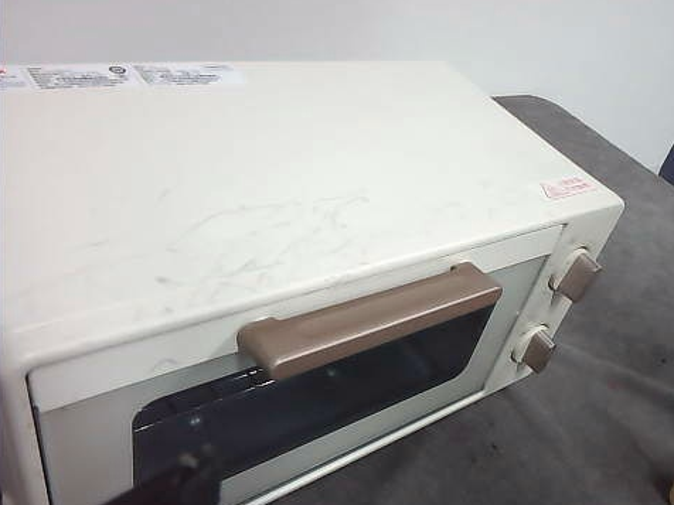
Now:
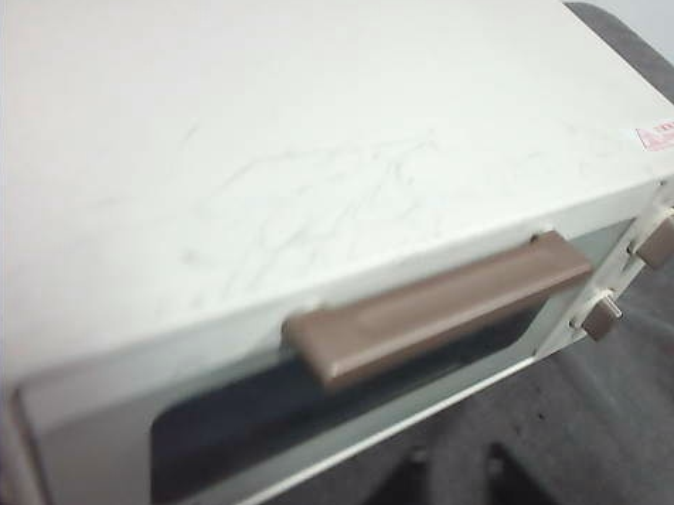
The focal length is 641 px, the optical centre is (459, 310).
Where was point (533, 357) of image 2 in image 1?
[483, 390]
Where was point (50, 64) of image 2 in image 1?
[54, 148]
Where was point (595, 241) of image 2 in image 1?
[515, 275]
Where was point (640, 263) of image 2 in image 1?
[566, 301]
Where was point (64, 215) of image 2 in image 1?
[65, 252]
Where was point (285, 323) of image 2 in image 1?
[239, 333]
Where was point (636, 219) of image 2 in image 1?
[549, 257]
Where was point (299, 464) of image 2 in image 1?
[266, 485]
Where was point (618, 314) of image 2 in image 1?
[550, 346]
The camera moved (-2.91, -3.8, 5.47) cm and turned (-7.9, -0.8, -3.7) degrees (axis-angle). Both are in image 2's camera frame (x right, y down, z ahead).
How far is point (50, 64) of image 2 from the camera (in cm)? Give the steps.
Same point in image 1: (54, 148)
Lens distortion: small
Corrected for the turn = (54, 148) rotated by (7.9, 0.8, 3.7) degrees = (62, 25)
Parallax in y = 25 − 64 = -39 px
Pixels from centre = 25 − 310 = -285 px
Depth = (focal length × move down − pixels from centre × move ahead) / parallax = (641 × (-3.8) − (-285) × 5.47) / (-39) = (-2435.8 − (-1558.95)) / (-39) = -876.85 / (-39) = 22.5 cm
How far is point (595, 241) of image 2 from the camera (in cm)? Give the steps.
Same point in image 1: (515, 275)
Lens distortion: small
Corrected for the turn = (515, 275) rotated by (7.9, 0.8, 3.7) degrees = (530, 189)
Parallax in x = 530 − 595 = -65 px
Pixels from centre = 530 − 459 = 71 px
Depth = (focal length × move right − pixels from centre × move ahead) / parallax = (641 × (-2.91) − 71 × 5.47) / (-65) = (-1865.31 − 388.37) / (-65) = -2253.68 / (-65) = 34.7 cm
